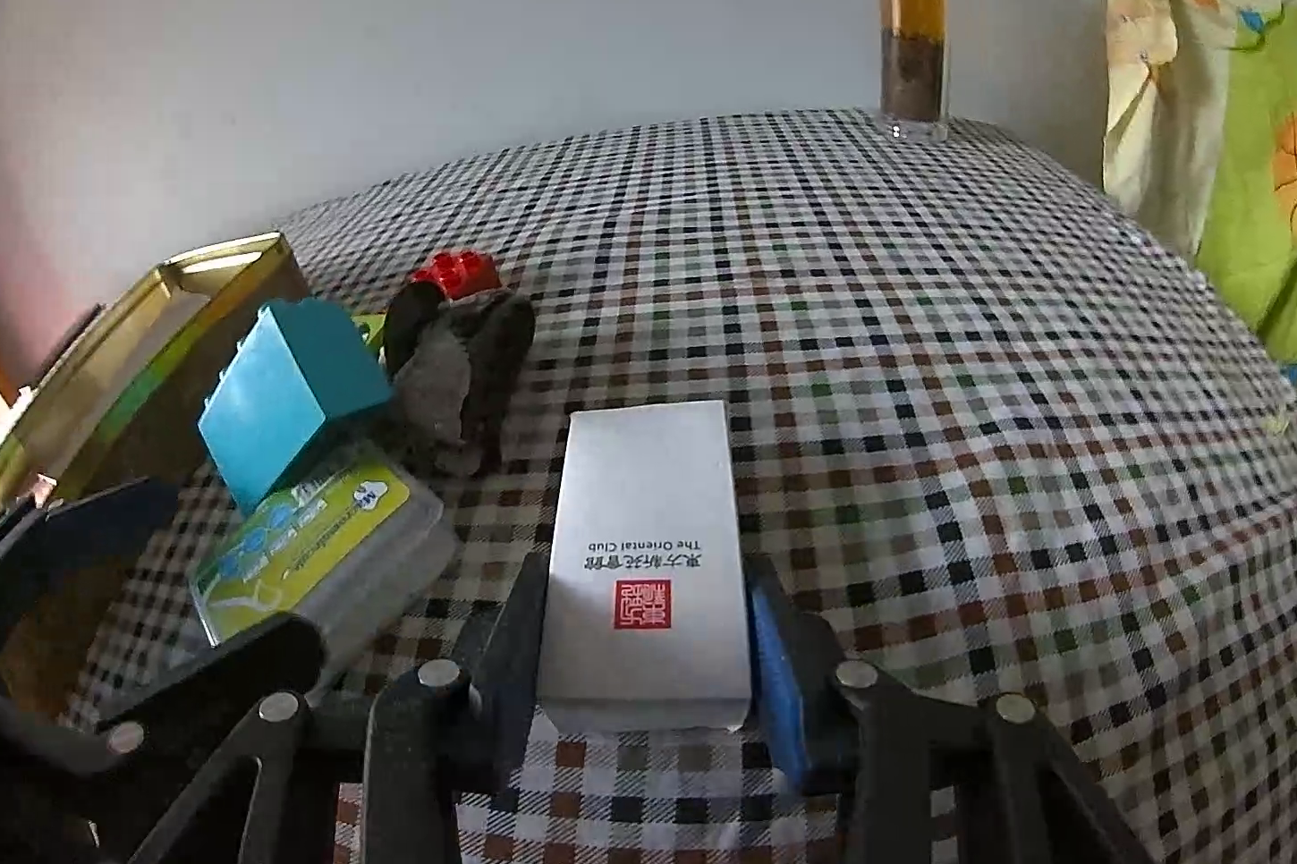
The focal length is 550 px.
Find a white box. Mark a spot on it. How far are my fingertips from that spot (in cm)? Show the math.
Where the fingertips would meet: at (647, 577), depth ~ 12.9 cm
White box: at (643, 639), depth ~ 9.7 cm
Forward = object depth - fingertip depth = 9.7 - 12.9 = -3.2 cm
Right of the fingertips ~ -0.1 cm
Down from the fingertips ~ 0.3 cm
Total distance = sqrt(forward**2 + right**2 + down**2) = sqrt((-3.2)**2 + (-0.1)**2 + 0.3**2) = 3.2 cm
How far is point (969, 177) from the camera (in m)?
0.29
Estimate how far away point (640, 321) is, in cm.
21.1
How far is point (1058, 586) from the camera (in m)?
0.11
